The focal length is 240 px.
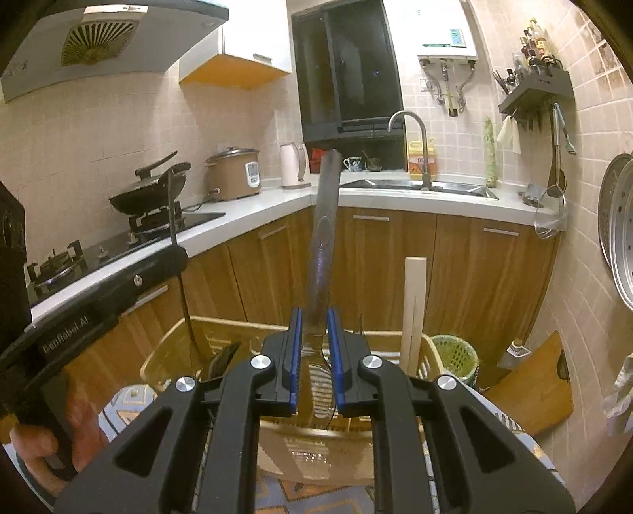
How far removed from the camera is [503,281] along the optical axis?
715 mm

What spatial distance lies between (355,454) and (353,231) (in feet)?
2.971

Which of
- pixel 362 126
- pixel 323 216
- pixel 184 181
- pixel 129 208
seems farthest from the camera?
pixel 362 126

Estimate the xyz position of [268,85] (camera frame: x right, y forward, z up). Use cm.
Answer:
(-29.0, 121.1, 106.2)

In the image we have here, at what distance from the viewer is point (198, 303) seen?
0.618 metres

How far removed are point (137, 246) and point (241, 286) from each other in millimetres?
356

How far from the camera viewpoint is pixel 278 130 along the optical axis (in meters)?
1.331

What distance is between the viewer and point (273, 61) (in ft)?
3.146

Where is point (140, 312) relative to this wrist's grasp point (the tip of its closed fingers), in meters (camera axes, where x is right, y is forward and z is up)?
(-0.415, 0.330, -0.093)

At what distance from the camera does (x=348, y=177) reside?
1.305 metres

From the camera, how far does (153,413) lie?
50 mm

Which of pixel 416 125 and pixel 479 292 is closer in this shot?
pixel 479 292

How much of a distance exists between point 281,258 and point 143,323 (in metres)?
0.560

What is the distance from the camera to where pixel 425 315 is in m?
0.952

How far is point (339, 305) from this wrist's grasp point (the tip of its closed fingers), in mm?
1065

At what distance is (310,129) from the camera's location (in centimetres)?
152.2

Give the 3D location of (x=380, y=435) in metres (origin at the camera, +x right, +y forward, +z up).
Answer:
(0.018, 0.052, -0.049)

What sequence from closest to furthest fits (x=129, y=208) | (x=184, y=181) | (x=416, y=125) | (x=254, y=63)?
(x=129, y=208), (x=184, y=181), (x=254, y=63), (x=416, y=125)

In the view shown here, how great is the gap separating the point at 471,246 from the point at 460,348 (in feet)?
1.443

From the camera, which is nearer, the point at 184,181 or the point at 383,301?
the point at 184,181

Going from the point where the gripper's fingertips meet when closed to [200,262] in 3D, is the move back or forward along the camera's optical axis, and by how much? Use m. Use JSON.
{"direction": "forward", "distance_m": 0.478}

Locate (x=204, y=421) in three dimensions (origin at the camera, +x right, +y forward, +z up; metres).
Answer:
(-0.037, 0.061, -0.054)

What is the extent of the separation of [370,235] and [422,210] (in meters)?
0.235

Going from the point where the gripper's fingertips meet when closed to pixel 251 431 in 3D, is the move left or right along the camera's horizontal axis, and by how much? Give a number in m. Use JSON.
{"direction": "left", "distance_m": 0.019}

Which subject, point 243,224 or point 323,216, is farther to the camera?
point 243,224

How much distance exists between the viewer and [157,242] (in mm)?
548

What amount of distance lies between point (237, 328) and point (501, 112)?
4.276 ft
